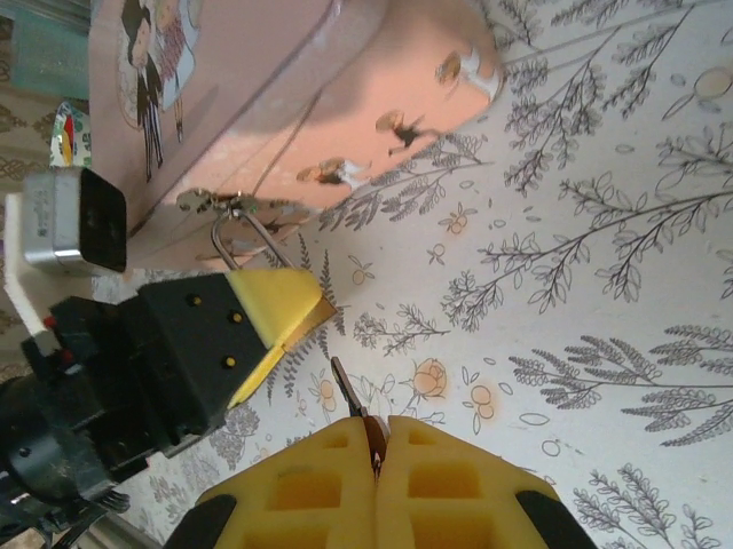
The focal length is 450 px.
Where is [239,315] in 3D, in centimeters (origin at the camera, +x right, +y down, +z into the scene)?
(-5.1, 1.6, 17.6)

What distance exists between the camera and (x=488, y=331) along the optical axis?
181 mm

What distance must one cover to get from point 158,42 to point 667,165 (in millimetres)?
224

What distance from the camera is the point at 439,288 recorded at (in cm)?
19.9

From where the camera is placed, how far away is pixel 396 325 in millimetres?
215

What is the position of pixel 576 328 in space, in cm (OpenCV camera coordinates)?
(7.3, 1.9, 15.7)

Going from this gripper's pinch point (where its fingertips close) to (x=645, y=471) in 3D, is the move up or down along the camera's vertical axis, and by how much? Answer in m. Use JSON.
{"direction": "down", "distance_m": 0.027}

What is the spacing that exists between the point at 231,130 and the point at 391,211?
3.43 inches

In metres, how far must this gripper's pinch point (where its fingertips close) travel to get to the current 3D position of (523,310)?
0.099

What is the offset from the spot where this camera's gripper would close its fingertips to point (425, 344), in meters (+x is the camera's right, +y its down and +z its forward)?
(0.024, -0.004, 0.110)

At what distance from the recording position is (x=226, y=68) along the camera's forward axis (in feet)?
0.542

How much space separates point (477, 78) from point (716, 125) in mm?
77

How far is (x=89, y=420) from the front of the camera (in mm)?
145

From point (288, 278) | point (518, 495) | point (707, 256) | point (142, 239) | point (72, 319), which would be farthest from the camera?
point (142, 239)

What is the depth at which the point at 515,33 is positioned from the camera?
0.177m

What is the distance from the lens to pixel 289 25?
13.7 cm

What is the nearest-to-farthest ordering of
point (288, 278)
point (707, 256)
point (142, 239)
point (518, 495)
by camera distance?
point (518, 495) → point (707, 256) → point (288, 278) → point (142, 239)

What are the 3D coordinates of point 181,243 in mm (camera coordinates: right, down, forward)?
(-100, -17, 237)

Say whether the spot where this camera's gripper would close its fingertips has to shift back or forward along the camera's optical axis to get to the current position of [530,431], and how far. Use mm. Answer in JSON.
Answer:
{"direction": "forward", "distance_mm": 74}

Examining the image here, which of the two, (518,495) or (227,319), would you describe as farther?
(227,319)

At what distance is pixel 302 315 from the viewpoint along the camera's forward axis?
0.617 feet

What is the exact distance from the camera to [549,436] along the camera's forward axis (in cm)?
16.2

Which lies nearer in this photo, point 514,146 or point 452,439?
point 452,439

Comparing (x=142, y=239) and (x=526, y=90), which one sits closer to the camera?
(x=526, y=90)

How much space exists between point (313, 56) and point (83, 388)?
0.427 ft

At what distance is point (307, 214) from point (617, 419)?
17.7 cm

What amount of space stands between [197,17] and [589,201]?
0.172 meters
